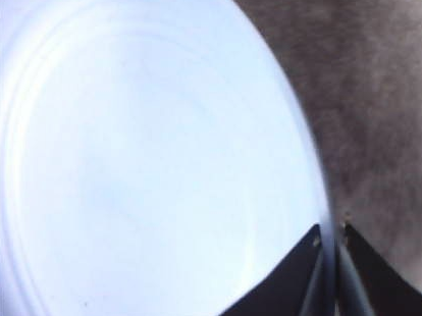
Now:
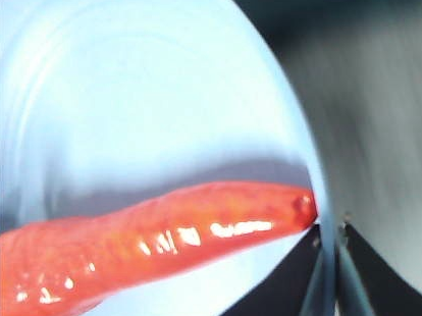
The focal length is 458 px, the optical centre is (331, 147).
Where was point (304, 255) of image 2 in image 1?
on the gripper
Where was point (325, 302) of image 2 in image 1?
on the gripper
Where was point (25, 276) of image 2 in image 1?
out of view
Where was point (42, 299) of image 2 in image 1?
out of view
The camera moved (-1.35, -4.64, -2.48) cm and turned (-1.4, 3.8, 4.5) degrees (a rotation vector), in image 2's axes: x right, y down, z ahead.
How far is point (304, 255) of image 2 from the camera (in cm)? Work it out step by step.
In image 1: it moves with the camera, so can't triangulate
Depth by eye ~ 10.8 cm
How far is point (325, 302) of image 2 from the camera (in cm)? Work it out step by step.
In image 1: it moves with the camera, so can't triangulate
Depth by eye ~ 11.8 cm
